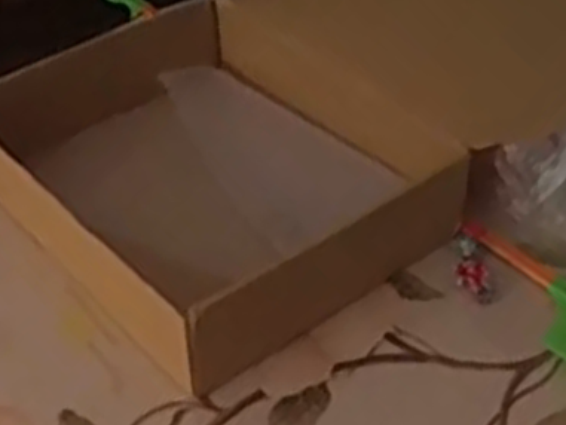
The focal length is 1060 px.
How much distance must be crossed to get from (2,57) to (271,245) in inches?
31.35

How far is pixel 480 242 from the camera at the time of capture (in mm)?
814

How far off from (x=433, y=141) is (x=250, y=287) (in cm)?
20.2

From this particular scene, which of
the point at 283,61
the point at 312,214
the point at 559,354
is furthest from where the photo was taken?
the point at 283,61

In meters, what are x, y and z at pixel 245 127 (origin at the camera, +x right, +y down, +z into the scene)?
(-0.033, -0.076, 0.935)

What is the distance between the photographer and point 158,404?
0.709 metres

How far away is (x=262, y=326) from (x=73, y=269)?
17.5 centimetres

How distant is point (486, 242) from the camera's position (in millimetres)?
820

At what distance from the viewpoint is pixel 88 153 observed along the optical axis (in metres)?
0.885

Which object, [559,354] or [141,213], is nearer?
[559,354]

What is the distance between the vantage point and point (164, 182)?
87.6 cm

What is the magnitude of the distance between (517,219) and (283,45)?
10.04 inches

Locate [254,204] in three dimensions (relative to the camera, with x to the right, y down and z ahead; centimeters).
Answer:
(-2.3, -0.7, 85.7)

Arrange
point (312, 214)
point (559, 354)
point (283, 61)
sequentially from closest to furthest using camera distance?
point (559, 354), point (312, 214), point (283, 61)

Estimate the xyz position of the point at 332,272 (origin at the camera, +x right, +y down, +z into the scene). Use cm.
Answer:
(3.4, 4.2, 73.8)

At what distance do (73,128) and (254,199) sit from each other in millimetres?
169

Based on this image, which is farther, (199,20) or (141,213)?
(199,20)

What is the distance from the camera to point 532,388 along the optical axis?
71.8 cm

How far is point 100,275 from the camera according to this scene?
0.798m

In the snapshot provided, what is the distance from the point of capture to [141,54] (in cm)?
95.3

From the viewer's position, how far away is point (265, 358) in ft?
2.381

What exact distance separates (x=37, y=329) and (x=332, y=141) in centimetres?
29.3

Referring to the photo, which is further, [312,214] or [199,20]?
[199,20]
